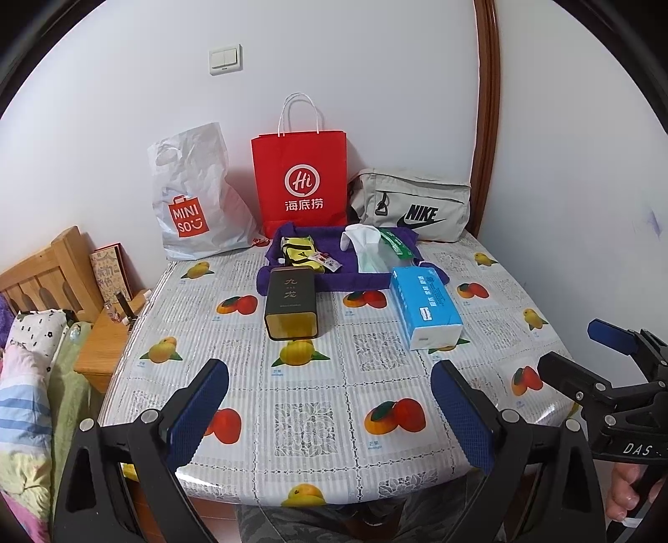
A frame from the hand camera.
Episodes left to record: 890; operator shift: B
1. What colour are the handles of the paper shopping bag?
White
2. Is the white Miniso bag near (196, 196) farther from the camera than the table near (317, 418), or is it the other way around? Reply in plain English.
The white Miniso bag is the more distant one.
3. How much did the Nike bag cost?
I can't tell its price from the photo.
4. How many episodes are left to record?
There are 890 episodes left to record.
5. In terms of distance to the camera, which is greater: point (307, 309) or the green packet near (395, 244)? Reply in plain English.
The green packet near (395, 244) is deeper.
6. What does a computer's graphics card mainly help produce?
Images on the screen
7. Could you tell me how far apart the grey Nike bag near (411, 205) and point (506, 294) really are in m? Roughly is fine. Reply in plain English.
Approximately 0.33m.
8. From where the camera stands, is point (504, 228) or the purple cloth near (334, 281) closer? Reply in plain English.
The purple cloth near (334, 281), it seems.
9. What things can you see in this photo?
There are shopping bags, a Nike bag, a purple tray, a dark box, a blue and white box, a fruit-print tablecloth, a bed and a light switch.
